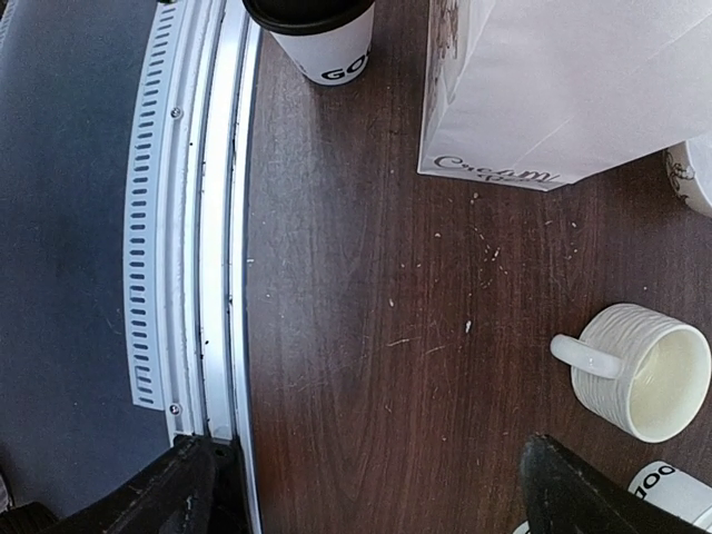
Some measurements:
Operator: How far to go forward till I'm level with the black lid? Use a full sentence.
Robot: Measured along the approach axis, the fingertips are short of the black lid by 0.156 m.
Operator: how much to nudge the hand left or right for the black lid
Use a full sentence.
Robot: The left/right displacement of the black lid relative to the tool tip is 0.044 m left.
